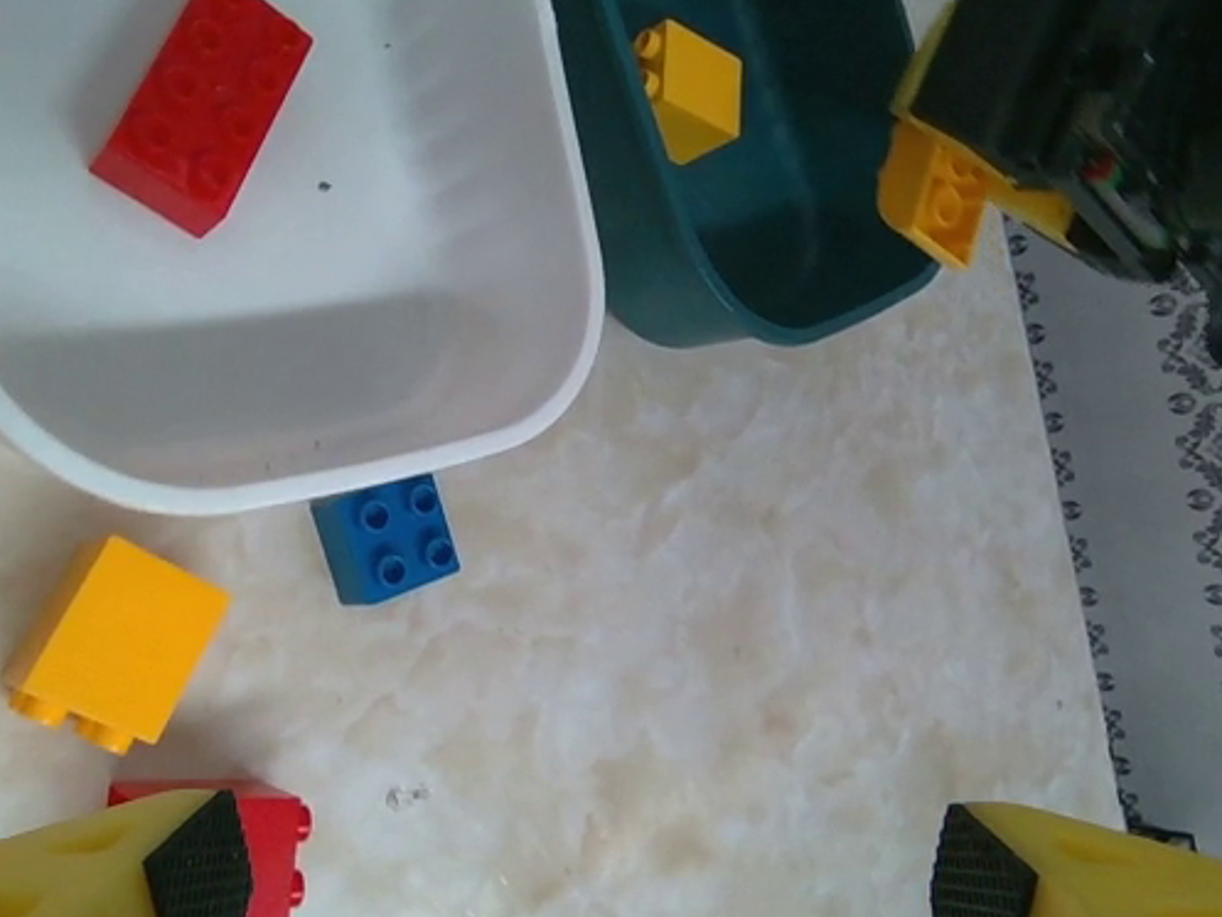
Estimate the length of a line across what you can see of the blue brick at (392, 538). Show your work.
Actual size: about 3.5 cm
Edge pixels: (327, 558), (445, 523)
Size in pixels = sqrt((445 - 327)^2 + (558 - 523)^2) = 123 px
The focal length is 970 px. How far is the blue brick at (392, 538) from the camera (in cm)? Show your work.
Depth = focal length * actual size / size in pixels = 970 * 3.5 / 123 = 27.6 cm
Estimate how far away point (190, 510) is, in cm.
19.6
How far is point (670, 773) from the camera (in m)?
0.356
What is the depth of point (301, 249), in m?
0.283
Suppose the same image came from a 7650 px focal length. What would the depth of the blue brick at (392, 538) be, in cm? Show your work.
Depth = focal length * actual size / size in pixels = 7650 * 3.5 / 123 = 217.7 cm
